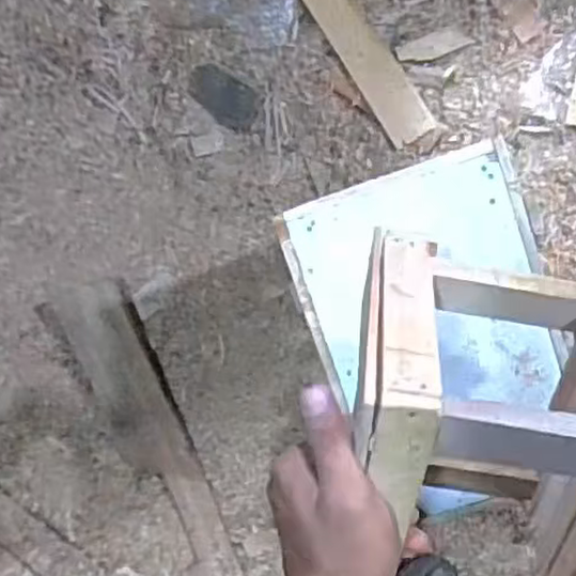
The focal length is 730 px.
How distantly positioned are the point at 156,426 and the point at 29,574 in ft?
0.817

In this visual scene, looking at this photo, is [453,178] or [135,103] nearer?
[453,178]

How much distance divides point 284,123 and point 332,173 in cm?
8.3

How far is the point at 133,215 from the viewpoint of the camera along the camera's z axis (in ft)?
3.110

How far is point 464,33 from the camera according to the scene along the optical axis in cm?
87.0

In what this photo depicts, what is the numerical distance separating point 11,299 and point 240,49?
16.26 inches

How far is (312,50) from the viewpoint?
0.882 m

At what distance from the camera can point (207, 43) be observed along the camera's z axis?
90.3cm

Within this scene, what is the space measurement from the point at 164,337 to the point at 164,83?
12.00 inches

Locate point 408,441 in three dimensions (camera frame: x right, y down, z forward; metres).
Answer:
(0.057, 0.073, 0.336)

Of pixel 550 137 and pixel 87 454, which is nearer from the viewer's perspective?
pixel 550 137

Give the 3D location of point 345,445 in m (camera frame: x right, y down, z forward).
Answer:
(0.028, 0.076, 0.346)

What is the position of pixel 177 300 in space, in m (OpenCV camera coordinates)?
(-0.137, 0.019, 0.947)

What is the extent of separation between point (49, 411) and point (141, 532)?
0.195 metres

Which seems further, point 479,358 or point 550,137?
point 550,137

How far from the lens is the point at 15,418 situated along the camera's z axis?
0.948 metres

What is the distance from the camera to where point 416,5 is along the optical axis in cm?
87.5

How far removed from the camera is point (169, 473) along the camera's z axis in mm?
938

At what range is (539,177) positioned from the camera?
85.9 centimetres

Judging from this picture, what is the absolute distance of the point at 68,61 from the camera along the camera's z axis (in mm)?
942

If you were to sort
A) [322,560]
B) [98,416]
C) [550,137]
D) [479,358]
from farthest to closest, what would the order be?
1. [98,416]
2. [550,137]
3. [479,358]
4. [322,560]

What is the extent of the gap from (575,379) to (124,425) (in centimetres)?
62.8

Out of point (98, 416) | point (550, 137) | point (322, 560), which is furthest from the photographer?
point (98, 416)
